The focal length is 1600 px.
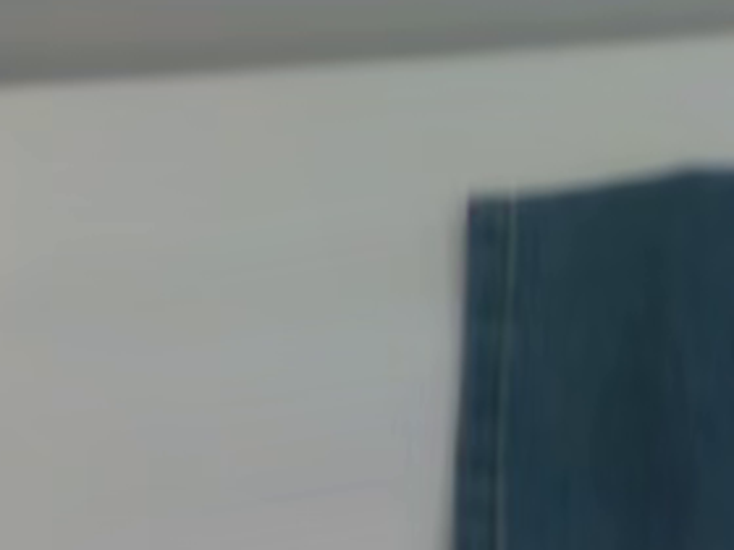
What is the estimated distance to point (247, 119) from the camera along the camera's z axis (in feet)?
2.191

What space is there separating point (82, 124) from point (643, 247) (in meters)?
0.231

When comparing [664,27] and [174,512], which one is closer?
[174,512]

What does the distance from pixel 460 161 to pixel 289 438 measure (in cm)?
14.3

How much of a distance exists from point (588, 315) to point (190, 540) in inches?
6.60

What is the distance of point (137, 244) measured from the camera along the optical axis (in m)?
0.631

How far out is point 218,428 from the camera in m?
0.583

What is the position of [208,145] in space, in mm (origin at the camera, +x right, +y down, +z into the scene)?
(-63, -52, 660)

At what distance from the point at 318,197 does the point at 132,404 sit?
113mm

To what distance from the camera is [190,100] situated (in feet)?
2.212

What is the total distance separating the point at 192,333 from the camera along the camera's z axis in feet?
1.990

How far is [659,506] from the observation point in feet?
1.819

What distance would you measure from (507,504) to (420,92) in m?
0.196

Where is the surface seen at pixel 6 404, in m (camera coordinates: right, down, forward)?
(-0.126, 0.046, 0.592)

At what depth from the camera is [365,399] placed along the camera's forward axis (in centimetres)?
58.7

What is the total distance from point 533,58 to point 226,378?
7.86 inches

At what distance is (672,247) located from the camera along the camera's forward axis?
61.7cm

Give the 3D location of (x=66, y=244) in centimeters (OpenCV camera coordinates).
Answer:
(-11.3, -1.1, 63.2)

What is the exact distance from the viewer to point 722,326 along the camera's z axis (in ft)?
1.947
